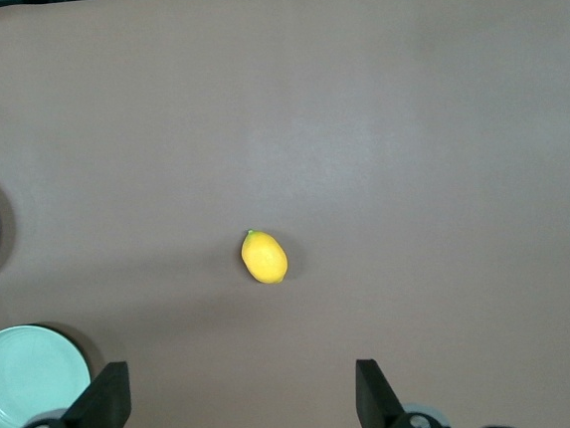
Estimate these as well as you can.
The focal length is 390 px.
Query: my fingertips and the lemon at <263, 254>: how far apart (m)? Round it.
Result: About 0.42 m.
